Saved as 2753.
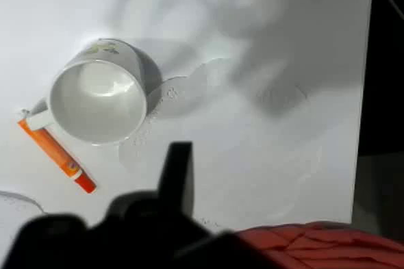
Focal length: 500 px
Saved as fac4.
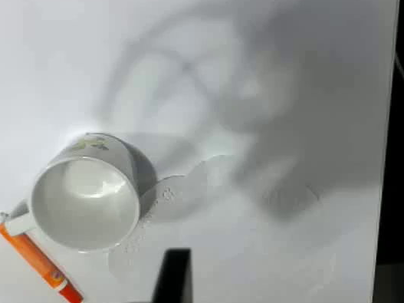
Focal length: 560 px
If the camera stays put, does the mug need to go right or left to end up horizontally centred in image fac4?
right
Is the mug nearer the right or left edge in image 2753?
left
